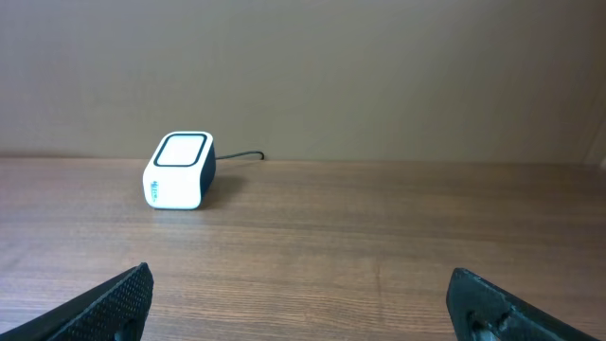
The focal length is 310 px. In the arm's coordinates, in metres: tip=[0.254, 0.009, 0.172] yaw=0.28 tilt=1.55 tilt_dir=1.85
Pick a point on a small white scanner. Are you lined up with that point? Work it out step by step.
Small white scanner: at (182, 166)
Where the gripper would land if lowered straight down: below the picture
Offset right in the picture ≈ -0.185 m
Offset up in the picture ≈ 0.357 m
Picture right, in the arm's axes = (cos(yaw), sin(yaw)) = (cos(0.28), sin(0.28)) = (0.961, 0.276)
Picture up, in the arm's axes = (-sin(yaw), cos(yaw)) = (-0.276, 0.961)
Move = offset right × picture right + offset up × picture up = -0.185 × (0.961, 0.276) + 0.357 × (-0.276, 0.961) = (-0.276, 0.292) m
Target = tip + move = (0.254, 0.009) + (-0.276, 0.292) = (-0.022, 0.301) m
Distance to move = √((-0.276)² + 0.292²) = 0.402 m
Lined up (within 0.02 m)? 0.402 ≥ 0.02, so no
